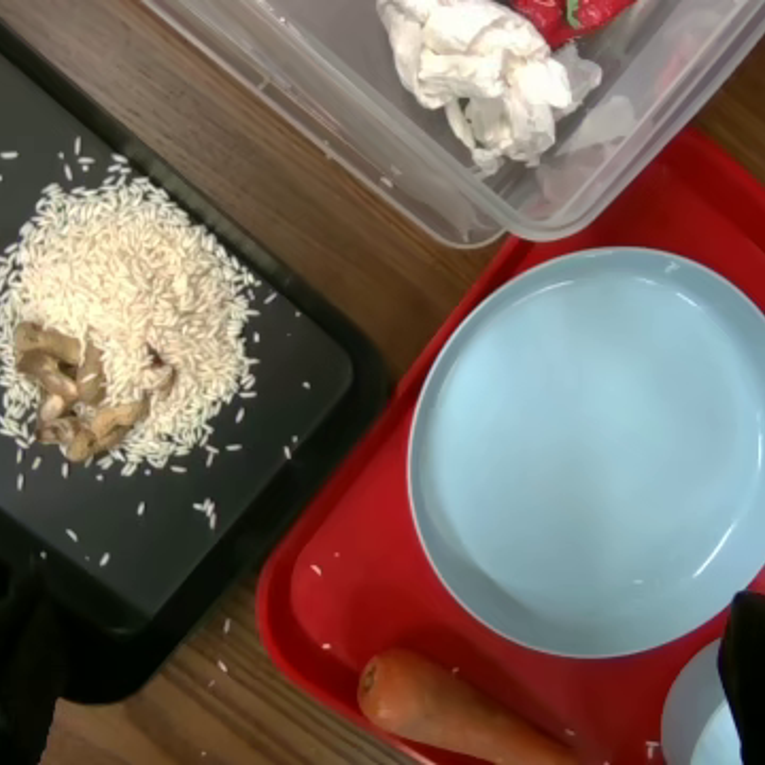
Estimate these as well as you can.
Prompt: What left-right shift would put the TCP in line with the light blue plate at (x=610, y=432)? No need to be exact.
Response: My estimate is 10cm to the right.

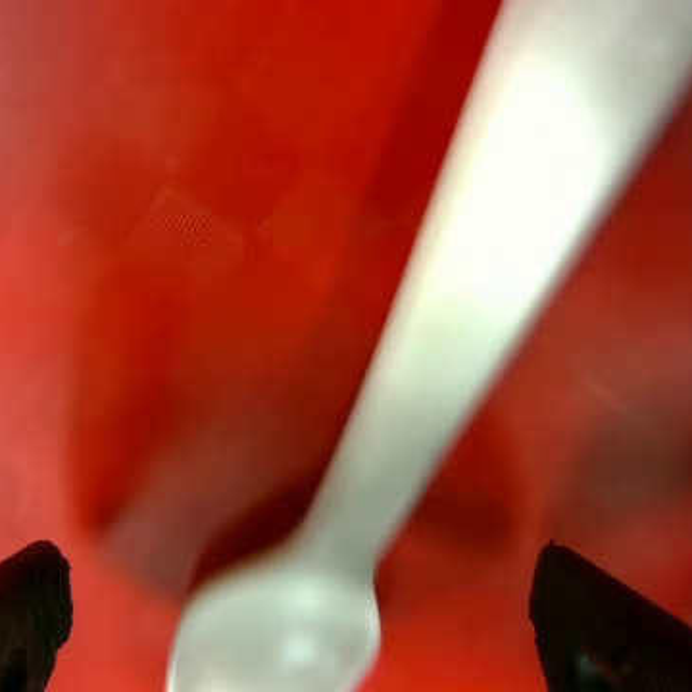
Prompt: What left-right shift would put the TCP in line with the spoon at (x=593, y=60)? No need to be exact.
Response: My estimate is 3cm to the right.

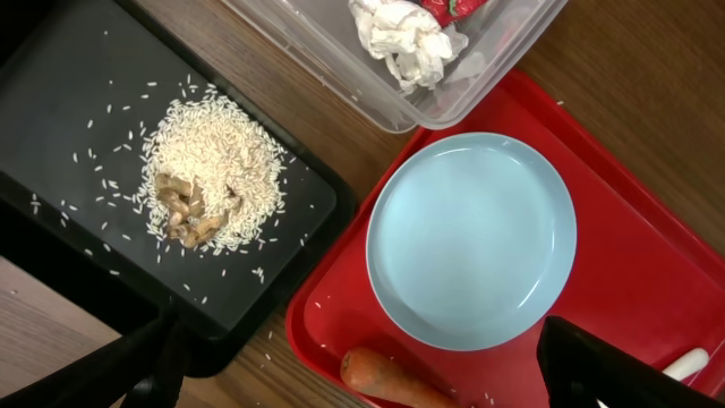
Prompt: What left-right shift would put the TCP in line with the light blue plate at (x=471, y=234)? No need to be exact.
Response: My estimate is 10cm to the right.

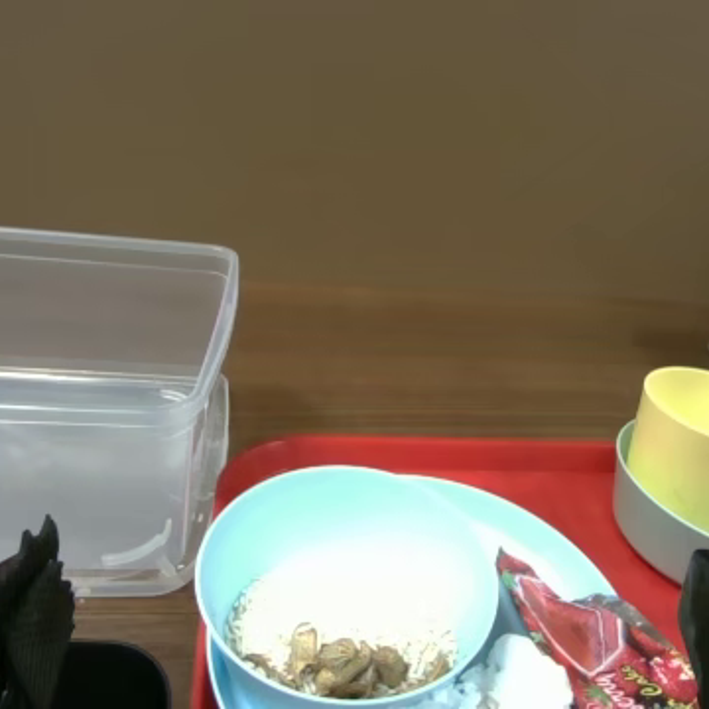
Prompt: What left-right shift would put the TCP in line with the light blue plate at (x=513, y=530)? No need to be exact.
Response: My estimate is 7cm to the right.

